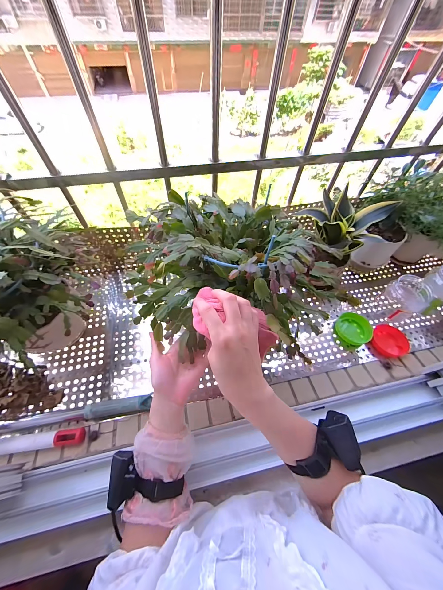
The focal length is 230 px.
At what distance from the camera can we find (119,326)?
621mm

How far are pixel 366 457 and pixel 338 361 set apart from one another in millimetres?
205

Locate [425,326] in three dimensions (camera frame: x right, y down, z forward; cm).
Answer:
(59.2, 9.1, 66.1)

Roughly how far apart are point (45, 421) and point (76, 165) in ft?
1.793

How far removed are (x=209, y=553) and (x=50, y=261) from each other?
53.0 centimetres

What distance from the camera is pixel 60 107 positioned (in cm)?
42.0

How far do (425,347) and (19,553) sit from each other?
0.991 meters

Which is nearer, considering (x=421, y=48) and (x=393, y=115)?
(x=421, y=48)

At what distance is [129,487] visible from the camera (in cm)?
34.7

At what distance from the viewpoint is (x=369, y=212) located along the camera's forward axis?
55.6 centimetres

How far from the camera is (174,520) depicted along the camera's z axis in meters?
0.333

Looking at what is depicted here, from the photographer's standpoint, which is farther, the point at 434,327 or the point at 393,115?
the point at 434,327

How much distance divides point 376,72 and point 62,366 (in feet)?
3.066

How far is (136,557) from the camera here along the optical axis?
0.303 m

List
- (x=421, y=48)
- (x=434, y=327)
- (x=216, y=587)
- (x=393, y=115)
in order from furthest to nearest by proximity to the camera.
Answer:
(x=434, y=327) → (x=393, y=115) → (x=421, y=48) → (x=216, y=587)

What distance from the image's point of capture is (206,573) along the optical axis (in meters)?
0.252

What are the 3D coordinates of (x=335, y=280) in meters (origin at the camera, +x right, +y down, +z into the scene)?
(0.243, -0.030, 0.486)

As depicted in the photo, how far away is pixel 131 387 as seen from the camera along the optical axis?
543 mm

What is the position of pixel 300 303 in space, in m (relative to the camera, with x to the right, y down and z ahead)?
(0.153, 0.016, 0.442)

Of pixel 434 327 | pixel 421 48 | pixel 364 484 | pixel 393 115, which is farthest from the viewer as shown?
pixel 434 327

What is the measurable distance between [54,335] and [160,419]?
12.74 inches

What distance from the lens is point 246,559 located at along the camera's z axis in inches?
10.51

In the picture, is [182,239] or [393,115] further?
[393,115]
